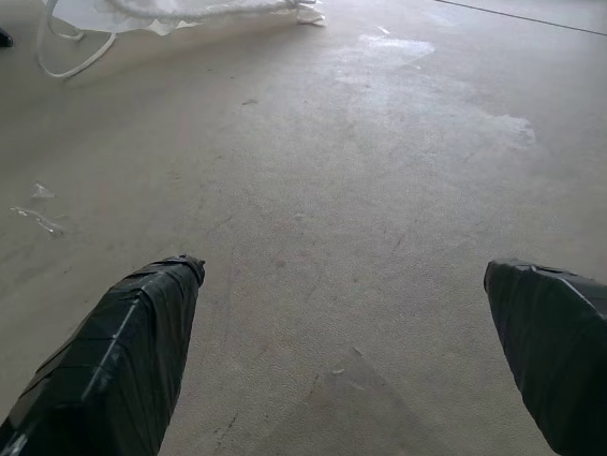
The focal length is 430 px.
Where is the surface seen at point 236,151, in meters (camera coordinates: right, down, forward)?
(-0.030, -0.034, 0.190)

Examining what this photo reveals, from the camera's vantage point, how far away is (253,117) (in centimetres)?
21.0

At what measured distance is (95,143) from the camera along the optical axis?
19.9cm

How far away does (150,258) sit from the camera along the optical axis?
5.79 inches

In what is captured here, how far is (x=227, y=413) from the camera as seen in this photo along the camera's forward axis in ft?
0.36

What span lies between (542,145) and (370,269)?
11.5 cm

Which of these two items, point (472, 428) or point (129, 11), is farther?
point (129, 11)

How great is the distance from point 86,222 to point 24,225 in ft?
0.08

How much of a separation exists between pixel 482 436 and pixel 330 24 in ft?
0.93

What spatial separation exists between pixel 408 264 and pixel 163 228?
8.9cm

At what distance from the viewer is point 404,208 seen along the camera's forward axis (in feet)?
0.54

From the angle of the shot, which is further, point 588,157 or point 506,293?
point 588,157

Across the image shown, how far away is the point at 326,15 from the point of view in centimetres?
31.9

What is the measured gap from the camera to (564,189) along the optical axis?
0.17 meters

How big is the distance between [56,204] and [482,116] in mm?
202

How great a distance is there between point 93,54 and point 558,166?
0.893 feet

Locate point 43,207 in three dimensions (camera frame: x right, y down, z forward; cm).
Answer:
(-10.5, -0.8, 16.9)

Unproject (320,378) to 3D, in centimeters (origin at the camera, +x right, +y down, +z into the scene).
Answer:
(0.5, 4.2, 11.7)

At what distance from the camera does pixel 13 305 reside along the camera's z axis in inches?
5.29

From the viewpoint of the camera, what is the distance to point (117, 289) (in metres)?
0.07

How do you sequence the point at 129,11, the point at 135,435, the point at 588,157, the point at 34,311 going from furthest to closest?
the point at 129,11
the point at 588,157
the point at 34,311
the point at 135,435

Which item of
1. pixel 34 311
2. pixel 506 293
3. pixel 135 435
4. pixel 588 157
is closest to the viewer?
pixel 135 435

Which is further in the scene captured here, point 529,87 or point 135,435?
point 529,87
